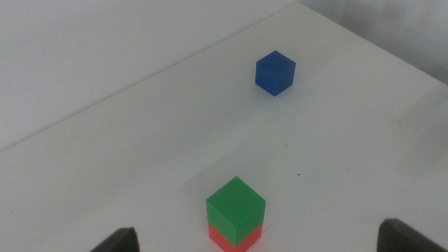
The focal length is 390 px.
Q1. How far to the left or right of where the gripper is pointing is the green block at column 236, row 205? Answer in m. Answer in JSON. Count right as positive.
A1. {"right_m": -0.018}

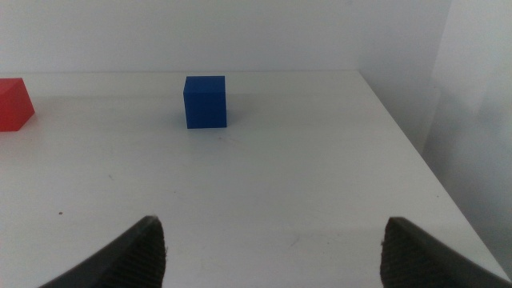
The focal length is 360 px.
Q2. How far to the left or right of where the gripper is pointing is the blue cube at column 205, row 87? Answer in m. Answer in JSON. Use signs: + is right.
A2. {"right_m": -0.070}

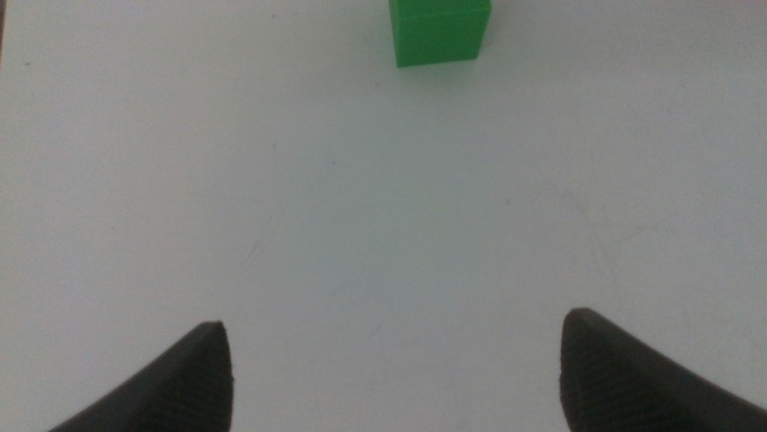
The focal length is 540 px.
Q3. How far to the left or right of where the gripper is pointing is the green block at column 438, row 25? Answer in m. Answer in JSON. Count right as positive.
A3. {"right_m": 0.027}

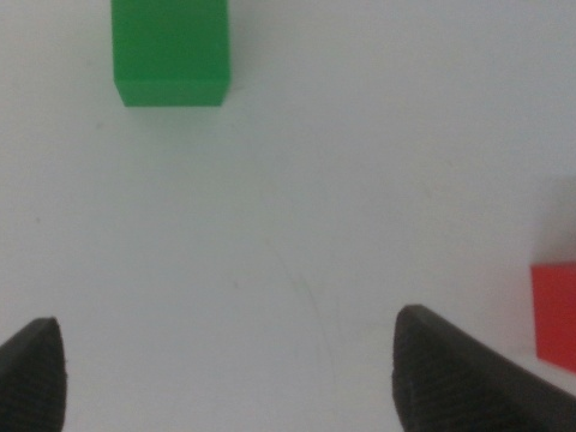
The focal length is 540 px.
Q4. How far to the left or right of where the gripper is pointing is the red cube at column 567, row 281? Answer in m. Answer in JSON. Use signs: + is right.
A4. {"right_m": 0.166}

